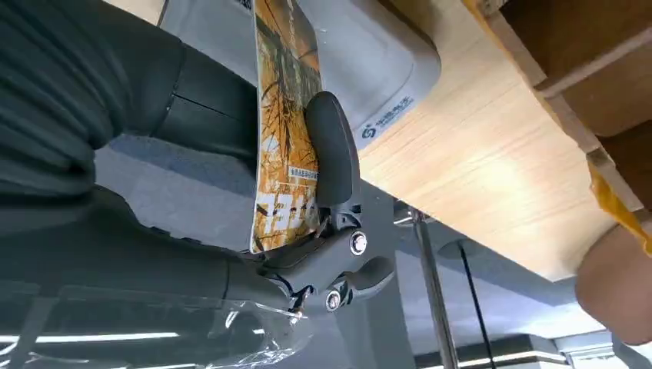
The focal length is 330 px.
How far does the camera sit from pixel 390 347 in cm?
113.2

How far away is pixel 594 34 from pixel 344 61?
0.101 metres

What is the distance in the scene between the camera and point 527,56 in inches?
3.07

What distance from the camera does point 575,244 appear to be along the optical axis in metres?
0.391

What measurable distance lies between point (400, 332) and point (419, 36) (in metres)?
1.217

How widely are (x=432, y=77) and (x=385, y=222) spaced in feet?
4.406

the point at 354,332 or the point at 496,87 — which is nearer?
the point at 496,87

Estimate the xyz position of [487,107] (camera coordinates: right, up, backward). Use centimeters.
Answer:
(10.5, 5.2, -21.6)

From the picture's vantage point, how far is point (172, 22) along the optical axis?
14.8 centimetres

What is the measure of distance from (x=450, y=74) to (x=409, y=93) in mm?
41

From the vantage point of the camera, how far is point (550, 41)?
0.291 ft

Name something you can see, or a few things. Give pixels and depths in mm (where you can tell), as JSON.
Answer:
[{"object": "bench", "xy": [477, 161], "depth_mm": 260}, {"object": "grey sensor", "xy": [361, 62], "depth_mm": 159}, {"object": "orange card", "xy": [284, 131]}]

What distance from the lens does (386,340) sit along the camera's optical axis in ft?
3.743

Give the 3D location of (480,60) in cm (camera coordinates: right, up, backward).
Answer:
(8.7, 7.2, -18.8)

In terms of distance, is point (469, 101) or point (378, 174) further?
point (378, 174)

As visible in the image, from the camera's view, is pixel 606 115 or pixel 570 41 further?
pixel 606 115

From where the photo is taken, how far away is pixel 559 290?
3.411 metres

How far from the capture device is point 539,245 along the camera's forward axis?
39.0 centimetres
